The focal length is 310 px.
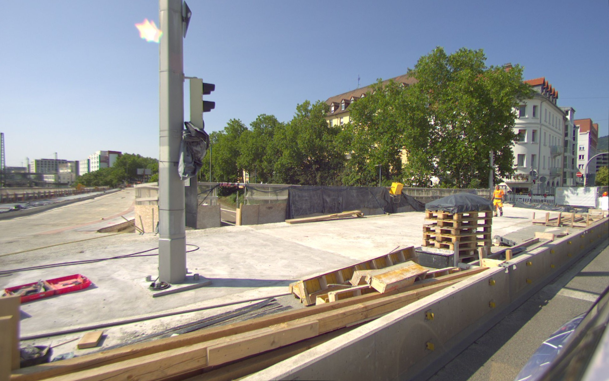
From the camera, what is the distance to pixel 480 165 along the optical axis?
1298 inches

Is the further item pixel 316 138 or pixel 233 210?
pixel 316 138

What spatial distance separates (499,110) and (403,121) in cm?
886

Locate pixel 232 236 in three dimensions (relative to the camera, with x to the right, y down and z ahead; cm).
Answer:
(-190, 132, 878)

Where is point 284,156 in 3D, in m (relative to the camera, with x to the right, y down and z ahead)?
(-2.70, -5.20, 55.52)

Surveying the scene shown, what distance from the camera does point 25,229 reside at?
11954 mm

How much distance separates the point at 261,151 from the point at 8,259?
5967 cm

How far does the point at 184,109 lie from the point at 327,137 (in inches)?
1923

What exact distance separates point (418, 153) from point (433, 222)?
2888 centimetres

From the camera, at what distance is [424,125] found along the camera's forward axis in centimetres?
3432

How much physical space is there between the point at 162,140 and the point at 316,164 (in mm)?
47536

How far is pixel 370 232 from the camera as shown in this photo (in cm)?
1046

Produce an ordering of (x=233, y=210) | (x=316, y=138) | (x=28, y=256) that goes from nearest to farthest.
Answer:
(x=28, y=256), (x=233, y=210), (x=316, y=138)

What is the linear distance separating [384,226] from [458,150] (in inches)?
963

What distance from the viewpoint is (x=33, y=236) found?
32.5ft

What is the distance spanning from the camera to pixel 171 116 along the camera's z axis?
15.9 feet

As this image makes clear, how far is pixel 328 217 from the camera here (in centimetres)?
1304

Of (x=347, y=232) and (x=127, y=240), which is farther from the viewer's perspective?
(x=347, y=232)

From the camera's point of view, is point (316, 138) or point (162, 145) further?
point (316, 138)

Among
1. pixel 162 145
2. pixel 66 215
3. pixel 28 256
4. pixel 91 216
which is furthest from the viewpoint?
pixel 66 215

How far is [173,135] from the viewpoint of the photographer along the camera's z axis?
4879 mm

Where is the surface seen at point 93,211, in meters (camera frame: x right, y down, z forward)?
(-13.27, 1.54, 20.22)

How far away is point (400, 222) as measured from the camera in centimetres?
1321
